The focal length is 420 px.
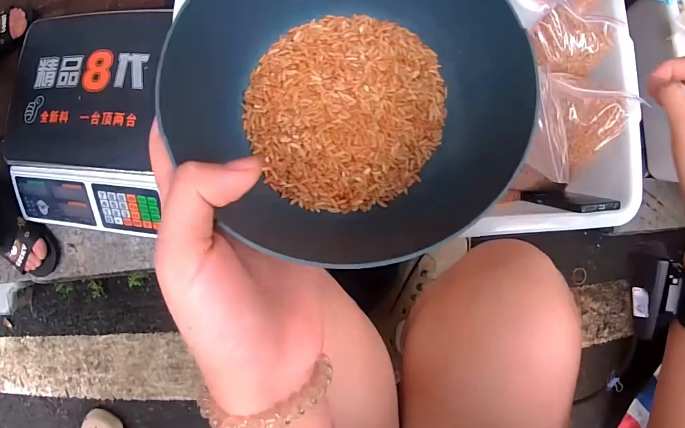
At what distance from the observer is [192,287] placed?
0.133 m

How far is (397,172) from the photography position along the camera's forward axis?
0.221 metres

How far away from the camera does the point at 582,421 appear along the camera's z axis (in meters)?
0.826

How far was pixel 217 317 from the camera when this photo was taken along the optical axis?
5.28 inches

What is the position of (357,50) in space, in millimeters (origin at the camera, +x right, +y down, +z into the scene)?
(5, -88, 216)

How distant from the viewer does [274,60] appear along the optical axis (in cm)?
21.7

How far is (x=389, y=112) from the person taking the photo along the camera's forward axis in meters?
0.218

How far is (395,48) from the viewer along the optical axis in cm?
21.9

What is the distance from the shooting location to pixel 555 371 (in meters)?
0.250

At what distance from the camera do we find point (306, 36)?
0.216 metres
